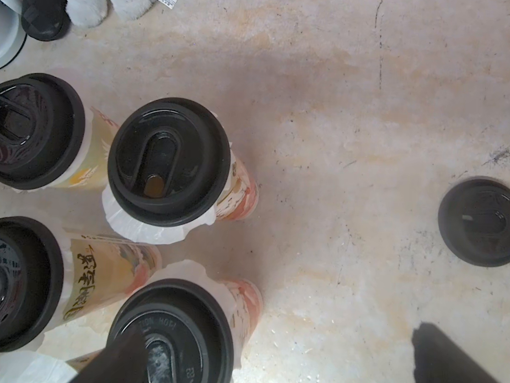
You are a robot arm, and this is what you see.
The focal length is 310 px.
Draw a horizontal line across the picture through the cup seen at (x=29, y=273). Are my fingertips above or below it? In the picture, the fingertips are below the cup seen at (x=29, y=273).
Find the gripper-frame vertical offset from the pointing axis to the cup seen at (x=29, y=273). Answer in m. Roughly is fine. Go 0.06 meters down.
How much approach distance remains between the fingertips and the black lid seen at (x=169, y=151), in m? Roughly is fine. About 0.14 meters along the axis.
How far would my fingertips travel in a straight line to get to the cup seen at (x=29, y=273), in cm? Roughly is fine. About 21 centimeters.
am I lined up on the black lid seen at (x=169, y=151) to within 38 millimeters no
